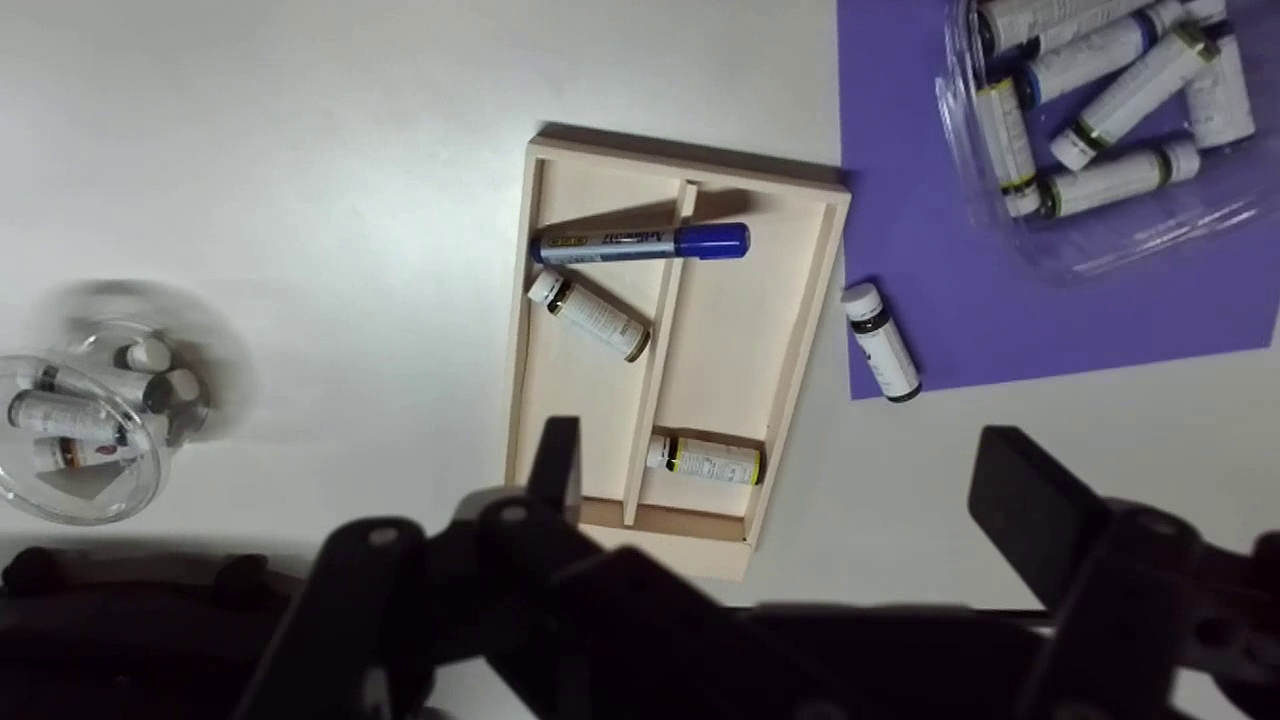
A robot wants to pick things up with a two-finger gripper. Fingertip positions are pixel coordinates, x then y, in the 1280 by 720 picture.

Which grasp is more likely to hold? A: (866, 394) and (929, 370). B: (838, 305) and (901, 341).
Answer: A

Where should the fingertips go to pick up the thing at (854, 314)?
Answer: [[843, 351], [911, 320]]

